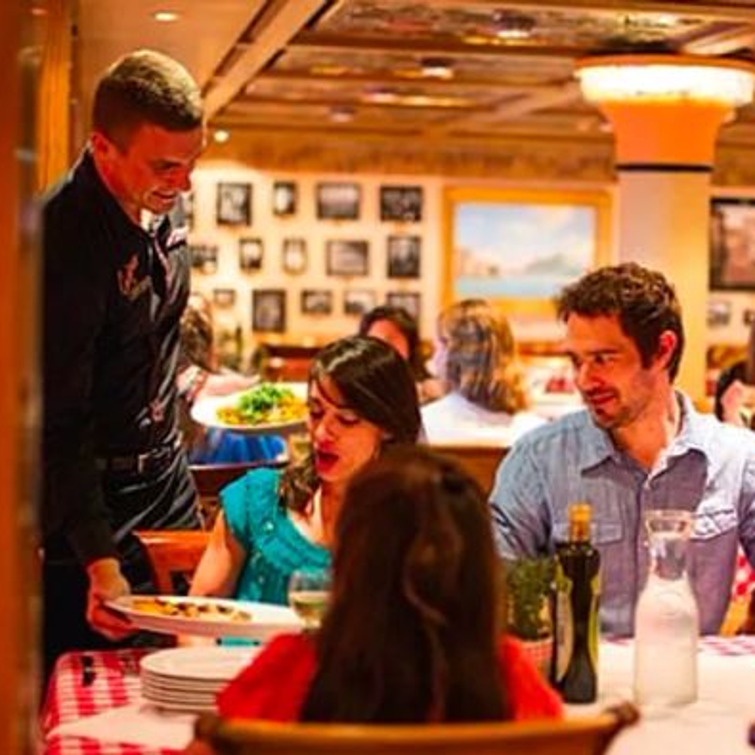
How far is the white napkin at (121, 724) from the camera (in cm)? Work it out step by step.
Edges: (53, 728), (189, 742)
True size ≈ 19.3 cm
Size in the image = √((189 - 53)² + (742 - 728)²) = 137 px
Focal length ≈ 2070 px
Depth = focal length × true size / size in the image = 2070 × 19.3 / 137 = 291.6 cm
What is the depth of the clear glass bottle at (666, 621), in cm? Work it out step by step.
Edges: (668, 510), (664, 708)
True size ≈ 29.4 cm
Size in the image = √((668 - 664)² + (708 - 510)²) = 198 px
Depth = focal length × true size / size in the image = 2070 × 29.4 / 198 = 307.4 cm
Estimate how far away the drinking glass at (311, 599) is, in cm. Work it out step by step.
Edges: (308, 570), (308, 629)
True size ≈ 8.1 cm
Size in the image = 629 - 570 = 59 px
Depth = focal length × true size / size in the image = 2070 × 8.1 / 59 = 284.2 cm
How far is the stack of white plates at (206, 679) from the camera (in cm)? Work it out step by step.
Edges: (140, 659), (253, 659)
True size ≈ 16.3 cm
Size in the image = 253 - 140 = 113 px
Depth = focal length × true size / size in the image = 2070 × 16.3 / 113 = 298.6 cm
